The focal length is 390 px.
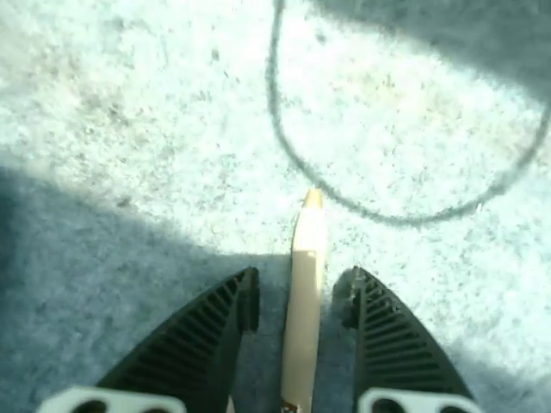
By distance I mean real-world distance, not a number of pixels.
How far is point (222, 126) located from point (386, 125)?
2.11 inches

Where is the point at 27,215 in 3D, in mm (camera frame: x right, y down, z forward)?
(-83, 3, 126)

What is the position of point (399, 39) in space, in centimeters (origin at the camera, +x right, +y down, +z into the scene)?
(3.6, -5.3, 12.4)

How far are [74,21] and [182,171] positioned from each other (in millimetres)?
56

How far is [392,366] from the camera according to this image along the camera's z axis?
0.280 feet

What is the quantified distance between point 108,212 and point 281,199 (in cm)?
5.7

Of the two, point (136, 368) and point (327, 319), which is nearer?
point (136, 368)

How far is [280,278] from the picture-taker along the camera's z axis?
0.132 metres

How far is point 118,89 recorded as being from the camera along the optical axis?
0.123m

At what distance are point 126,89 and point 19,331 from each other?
0.288ft

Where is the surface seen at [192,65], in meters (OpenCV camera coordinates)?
(-0.029, -0.045, 0.123)

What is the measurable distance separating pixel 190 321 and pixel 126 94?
0.074 metres

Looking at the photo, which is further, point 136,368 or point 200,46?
point 200,46

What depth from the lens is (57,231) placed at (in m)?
0.127

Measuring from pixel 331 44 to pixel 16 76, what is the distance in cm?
9.9

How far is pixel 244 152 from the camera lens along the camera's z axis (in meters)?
0.126

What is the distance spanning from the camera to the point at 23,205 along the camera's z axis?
0.125 meters

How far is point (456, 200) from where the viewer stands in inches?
5.15

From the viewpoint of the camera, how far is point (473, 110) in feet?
0.418

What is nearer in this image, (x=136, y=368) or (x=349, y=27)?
(x=136, y=368)

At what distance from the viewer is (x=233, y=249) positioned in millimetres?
130
